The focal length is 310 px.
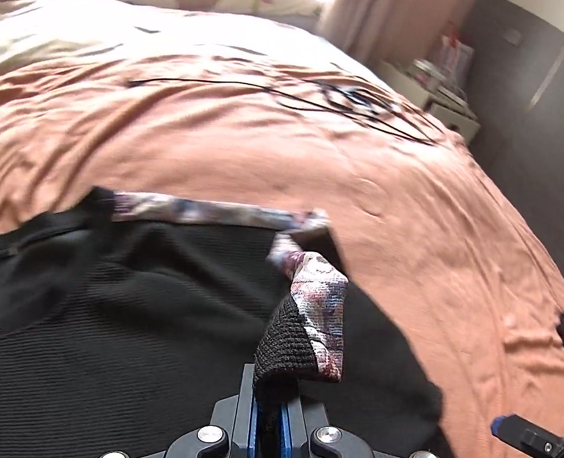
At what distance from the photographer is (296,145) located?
374 mm

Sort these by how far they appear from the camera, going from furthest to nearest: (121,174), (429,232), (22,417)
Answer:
1. (429,232)
2. (121,174)
3. (22,417)

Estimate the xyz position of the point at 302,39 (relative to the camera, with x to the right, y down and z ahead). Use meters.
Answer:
(0.072, -0.615, 0.878)

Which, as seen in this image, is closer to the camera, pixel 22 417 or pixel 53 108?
pixel 22 417

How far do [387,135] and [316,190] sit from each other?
0.23 meters

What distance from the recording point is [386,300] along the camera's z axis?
10.56 inches

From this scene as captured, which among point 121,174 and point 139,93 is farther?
point 139,93

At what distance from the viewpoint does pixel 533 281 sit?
380 millimetres

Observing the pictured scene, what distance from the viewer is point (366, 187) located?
362 mm

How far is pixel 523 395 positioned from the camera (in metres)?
0.23

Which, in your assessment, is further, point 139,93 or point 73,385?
point 139,93

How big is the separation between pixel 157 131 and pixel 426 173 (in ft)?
1.15

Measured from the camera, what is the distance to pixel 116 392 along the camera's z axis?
0.15m

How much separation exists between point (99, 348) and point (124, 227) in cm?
9.6

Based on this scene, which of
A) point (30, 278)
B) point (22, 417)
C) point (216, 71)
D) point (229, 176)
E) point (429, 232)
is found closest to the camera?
point (22, 417)

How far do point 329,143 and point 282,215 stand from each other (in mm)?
168

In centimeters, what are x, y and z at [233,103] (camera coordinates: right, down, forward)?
(-6.3, -17.5, 40.4)

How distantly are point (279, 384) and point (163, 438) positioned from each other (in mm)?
107

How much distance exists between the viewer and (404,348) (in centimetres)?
23.1

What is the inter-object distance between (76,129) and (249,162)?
19.9 cm

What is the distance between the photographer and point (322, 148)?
0.39 m

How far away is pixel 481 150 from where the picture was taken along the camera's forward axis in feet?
4.29

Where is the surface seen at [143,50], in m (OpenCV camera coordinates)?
(-0.263, -0.373, 0.512)
